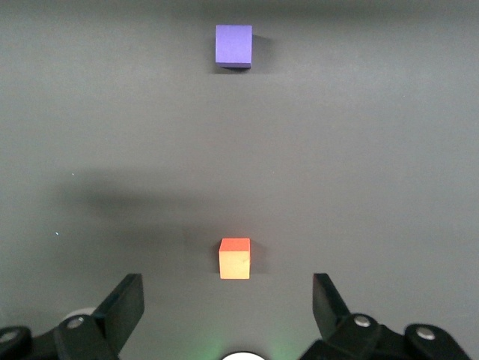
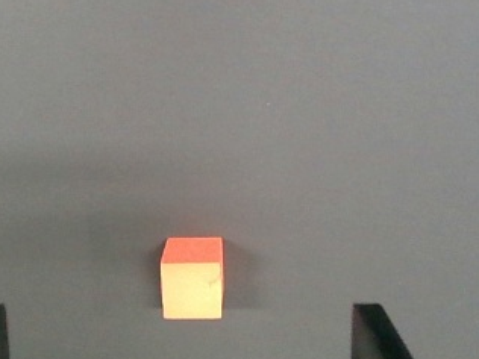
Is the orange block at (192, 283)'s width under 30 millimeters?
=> No
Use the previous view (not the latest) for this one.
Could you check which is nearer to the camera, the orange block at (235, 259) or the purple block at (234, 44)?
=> The purple block
